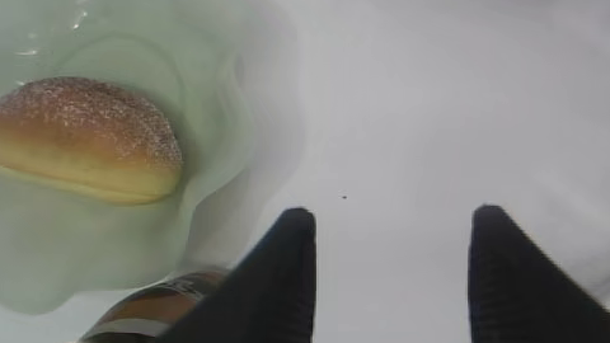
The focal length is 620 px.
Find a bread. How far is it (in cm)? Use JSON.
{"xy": [92, 139], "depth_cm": 32.1}
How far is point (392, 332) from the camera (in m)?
0.35
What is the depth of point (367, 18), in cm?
37.6
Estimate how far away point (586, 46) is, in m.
0.36
